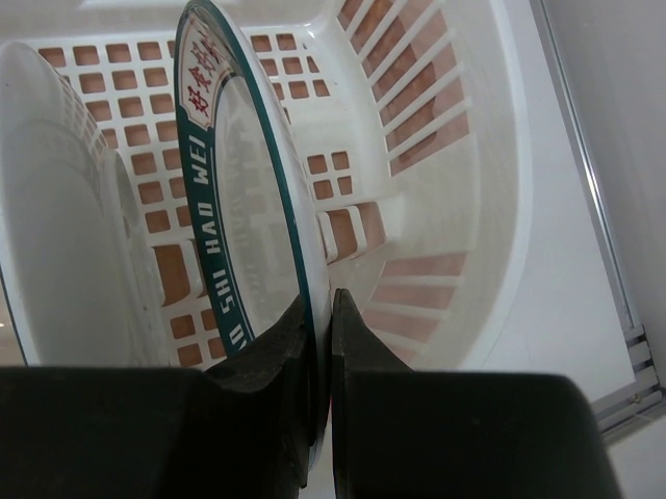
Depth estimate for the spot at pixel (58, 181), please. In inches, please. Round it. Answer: 5 in
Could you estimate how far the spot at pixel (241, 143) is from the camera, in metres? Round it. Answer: 0.19 m
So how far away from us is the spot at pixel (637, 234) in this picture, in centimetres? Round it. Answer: 46 cm
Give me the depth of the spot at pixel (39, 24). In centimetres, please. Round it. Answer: 28 cm
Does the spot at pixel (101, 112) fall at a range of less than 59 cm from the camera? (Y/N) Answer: Y
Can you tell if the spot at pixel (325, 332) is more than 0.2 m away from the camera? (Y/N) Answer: N
